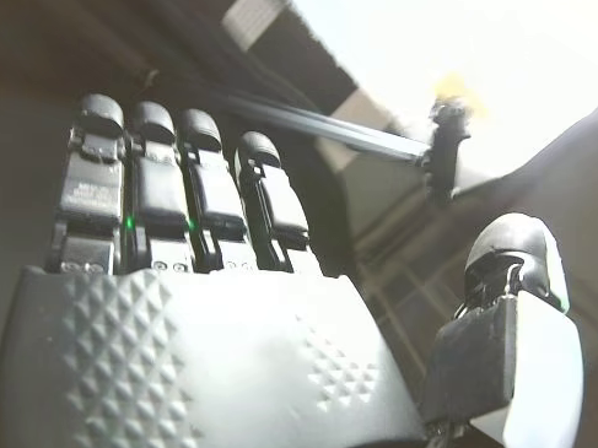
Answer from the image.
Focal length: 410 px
Q: Is the spot at pixel (x=384, y=25) less than 110 centimetres from the camera?
A: Yes
Q: Tell me the distance between the camera and the spot at pixel (x=574, y=279). Roughly is fine.
A: 179 centimetres
Q: Along the viewing direction, how far away is the spot at pixel (x=15, y=211)? Roughly is fine.
A: 50 centimetres
Q: The spot at pixel (x=329, y=7) or the spot at pixel (x=583, y=324): which one is nearer the camera?
A: The spot at pixel (x=329, y=7)
Q: How far from the camera would you say the spot at pixel (x=445, y=154) is? Roughly is fine.
A: 42 centimetres
Q: Tell me the distance between the spot at pixel (x=15, y=211) and the spot at pixel (x=574, y=222). Roughly is fine.
A: 212 centimetres
Q: The spot at pixel (x=574, y=222) is how far from the camera? Roughly is fine.
A: 185 centimetres
Q: If I drew a straight line from the spot at pixel (x=574, y=279) to the spot at pixel (x=445, y=154), how long would it be? Roughly is fine.
A: 180 centimetres
